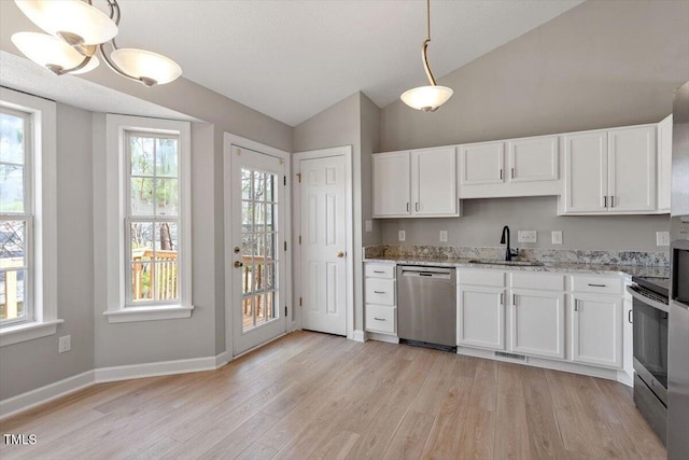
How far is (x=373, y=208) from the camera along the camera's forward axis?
3.96 m

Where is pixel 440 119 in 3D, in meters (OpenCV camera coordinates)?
(1.11, -1.28, 3.91)

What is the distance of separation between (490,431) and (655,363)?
1.08 meters

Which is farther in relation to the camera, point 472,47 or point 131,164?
point 472,47

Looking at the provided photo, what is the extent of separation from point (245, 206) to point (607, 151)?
131 inches

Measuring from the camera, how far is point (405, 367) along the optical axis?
3.01 meters

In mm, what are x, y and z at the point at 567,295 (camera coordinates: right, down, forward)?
(1879, 552, 2855)

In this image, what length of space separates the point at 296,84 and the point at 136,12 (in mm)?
1463

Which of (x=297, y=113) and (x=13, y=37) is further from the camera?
(x=297, y=113)

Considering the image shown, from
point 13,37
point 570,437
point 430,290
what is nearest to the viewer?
point 13,37

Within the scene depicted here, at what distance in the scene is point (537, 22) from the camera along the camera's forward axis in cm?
338

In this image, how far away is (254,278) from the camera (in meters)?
3.56

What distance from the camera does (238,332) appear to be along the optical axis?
3301 mm

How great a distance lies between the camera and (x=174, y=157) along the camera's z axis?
2990 mm

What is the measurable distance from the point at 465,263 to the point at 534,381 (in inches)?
44.0

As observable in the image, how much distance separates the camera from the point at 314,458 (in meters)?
1.85

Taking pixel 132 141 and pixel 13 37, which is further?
pixel 132 141

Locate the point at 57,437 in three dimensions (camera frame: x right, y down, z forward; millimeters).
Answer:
(-1715, 1242, 2029)

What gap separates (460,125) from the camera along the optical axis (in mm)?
3818

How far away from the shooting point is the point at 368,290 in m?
3.72

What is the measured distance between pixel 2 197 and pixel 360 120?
303 centimetres

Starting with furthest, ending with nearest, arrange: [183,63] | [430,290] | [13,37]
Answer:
[430,290], [183,63], [13,37]

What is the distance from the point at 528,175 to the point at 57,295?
160 inches
